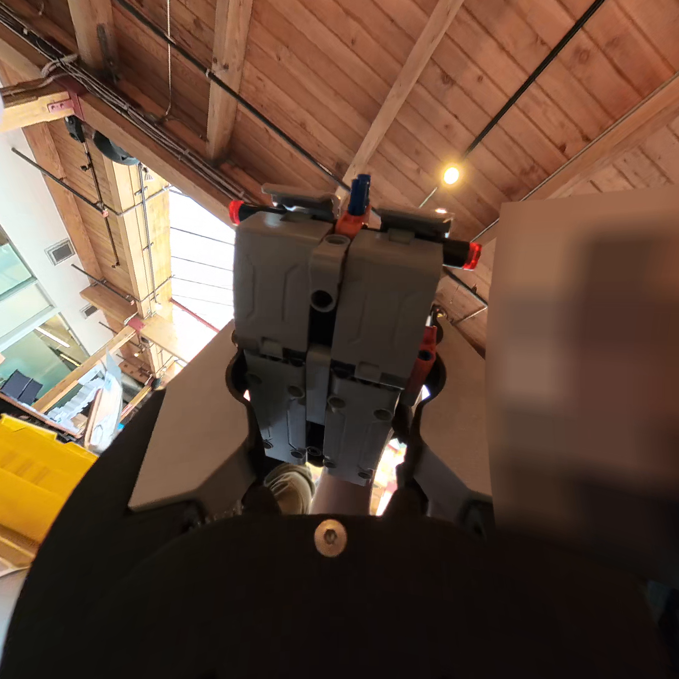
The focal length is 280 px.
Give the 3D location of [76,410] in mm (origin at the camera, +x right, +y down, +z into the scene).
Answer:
(-4306, 1160, 4659)

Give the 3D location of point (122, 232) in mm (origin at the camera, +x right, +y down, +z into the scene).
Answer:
(-3227, -1586, 4238)

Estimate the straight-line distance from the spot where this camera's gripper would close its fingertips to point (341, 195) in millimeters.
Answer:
2670

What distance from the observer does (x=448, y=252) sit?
0.09m

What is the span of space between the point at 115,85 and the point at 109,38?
336mm

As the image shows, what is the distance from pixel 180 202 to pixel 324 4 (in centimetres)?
365.2

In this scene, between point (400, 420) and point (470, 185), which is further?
point (470, 185)

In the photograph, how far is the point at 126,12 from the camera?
2385mm

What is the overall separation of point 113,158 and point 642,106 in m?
4.19

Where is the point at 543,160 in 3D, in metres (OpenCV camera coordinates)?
(1.440, -1.265, 2.012)

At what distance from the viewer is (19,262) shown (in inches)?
180.45

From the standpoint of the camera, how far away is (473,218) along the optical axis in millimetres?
2468

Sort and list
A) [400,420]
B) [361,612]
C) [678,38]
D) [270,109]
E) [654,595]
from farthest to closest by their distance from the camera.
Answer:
[270,109] → [678,38] → [654,595] → [400,420] → [361,612]

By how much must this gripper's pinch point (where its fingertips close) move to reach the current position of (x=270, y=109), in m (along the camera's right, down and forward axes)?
(-0.602, -1.999, 2.344)

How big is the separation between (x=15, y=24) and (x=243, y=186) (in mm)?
2189

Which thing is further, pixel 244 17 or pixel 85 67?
pixel 85 67

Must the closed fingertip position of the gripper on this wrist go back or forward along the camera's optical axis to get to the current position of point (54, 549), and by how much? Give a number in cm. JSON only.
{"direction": "back", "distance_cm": 10.0}

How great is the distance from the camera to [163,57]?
2521 mm

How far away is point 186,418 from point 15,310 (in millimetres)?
7430

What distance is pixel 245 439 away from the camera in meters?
0.07

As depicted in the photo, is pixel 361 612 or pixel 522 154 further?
pixel 522 154

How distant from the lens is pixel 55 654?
0.135 feet

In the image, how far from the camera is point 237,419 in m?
0.08

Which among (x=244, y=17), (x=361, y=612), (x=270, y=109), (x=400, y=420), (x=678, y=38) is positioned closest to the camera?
(x=361, y=612)

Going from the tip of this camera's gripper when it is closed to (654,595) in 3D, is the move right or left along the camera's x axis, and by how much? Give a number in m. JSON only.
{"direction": "right", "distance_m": 0.227}

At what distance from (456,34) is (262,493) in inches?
104.33

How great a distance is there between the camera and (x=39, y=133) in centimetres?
364.7
